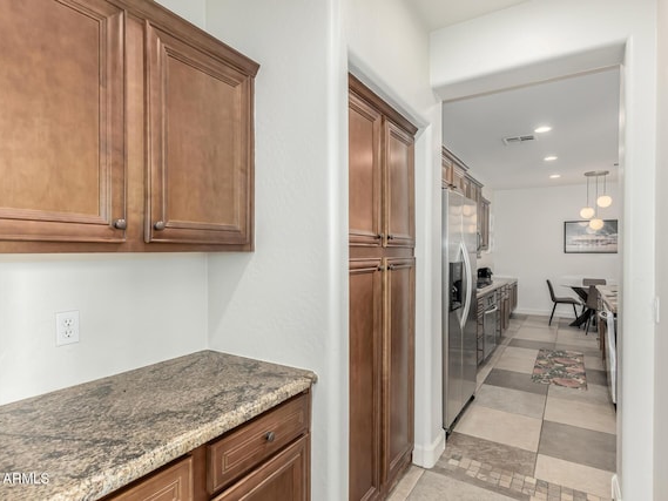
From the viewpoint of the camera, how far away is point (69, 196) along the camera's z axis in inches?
42.4

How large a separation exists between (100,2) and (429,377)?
2.44m

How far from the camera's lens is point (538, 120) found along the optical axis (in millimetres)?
3696

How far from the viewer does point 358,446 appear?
1798mm

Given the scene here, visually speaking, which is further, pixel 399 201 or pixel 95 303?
pixel 399 201

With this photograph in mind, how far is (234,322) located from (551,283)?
754 centimetres

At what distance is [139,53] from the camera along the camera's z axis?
48.3 inches

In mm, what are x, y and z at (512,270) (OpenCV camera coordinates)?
(3859, 431, 7868)

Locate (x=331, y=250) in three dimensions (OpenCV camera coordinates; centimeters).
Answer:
(-1, 0, 146)

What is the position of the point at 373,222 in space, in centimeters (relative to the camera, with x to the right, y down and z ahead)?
(21, -15, 196)

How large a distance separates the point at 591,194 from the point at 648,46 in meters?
6.46

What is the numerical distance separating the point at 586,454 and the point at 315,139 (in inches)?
111

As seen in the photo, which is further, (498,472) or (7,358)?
(498,472)

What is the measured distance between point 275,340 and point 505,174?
236 inches

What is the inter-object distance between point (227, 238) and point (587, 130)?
4237mm

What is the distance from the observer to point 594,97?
318 cm

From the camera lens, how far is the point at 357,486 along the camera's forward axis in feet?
5.91

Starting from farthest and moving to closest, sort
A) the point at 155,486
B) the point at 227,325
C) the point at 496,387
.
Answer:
the point at 496,387 > the point at 227,325 > the point at 155,486

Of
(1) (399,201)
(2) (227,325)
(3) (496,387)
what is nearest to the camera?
(2) (227,325)

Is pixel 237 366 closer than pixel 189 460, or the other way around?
pixel 189 460

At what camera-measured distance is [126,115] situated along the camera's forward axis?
1.20 m

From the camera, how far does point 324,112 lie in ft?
4.80

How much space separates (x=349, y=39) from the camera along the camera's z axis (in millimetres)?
1547
